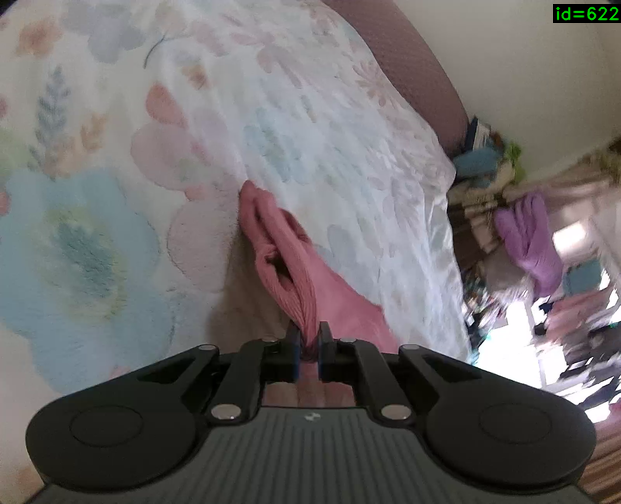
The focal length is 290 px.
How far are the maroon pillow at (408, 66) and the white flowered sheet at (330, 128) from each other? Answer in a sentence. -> A string stretched from the maroon pillow at (408, 66) to the white flowered sheet at (330, 128) would measure 1390 mm.
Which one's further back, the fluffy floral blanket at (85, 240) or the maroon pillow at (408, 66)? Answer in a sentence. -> Ranking the fluffy floral blanket at (85, 240) and the maroon pillow at (408, 66) by depth, the farther comes out as the maroon pillow.
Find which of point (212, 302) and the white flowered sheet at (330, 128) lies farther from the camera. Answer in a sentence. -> Between the white flowered sheet at (330, 128) and point (212, 302), the one that lies farther from the camera is the white flowered sheet at (330, 128).
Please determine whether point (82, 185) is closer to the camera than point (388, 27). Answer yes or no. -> Yes.
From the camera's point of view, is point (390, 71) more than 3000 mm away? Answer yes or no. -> No.
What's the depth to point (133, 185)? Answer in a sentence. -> Seen from the camera, point (133, 185) lies at a depth of 239 mm.
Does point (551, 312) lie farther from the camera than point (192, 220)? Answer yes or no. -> Yes.
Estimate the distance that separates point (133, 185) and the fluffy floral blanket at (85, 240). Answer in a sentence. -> The fluffy floral blanket at (85, 240) lies at a distance from point (133, 185) of about 79 mm.
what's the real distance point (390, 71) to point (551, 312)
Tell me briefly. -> Straight-line distance, point (390, 71) to point (551, 312): 2104 mm.
